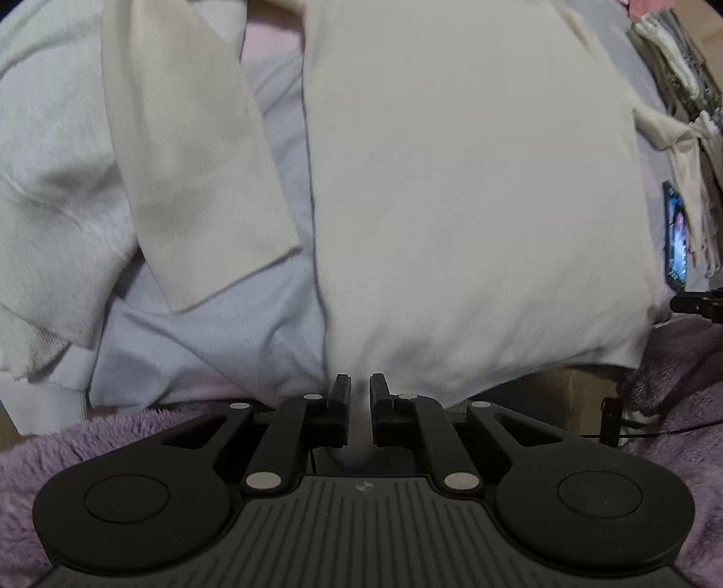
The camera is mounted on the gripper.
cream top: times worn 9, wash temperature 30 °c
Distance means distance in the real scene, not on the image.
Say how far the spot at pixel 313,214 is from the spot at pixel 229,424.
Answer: approx. 0.139 m
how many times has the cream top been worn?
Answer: the cream top has been worn 9 times.
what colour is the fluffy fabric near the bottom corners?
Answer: it's a muted purple.
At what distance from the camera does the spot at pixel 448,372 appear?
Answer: approx. 0.210 m
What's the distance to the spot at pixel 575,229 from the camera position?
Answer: approx. 0.243 m
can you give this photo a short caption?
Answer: a gripper above a cream top laid out among other clothes
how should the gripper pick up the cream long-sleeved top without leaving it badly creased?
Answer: pinch it gently by an edge such as the hem or shoulder, and lift slowly so it hangs freely without snagging other clothes.
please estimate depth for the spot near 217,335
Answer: approx. 0.171 m
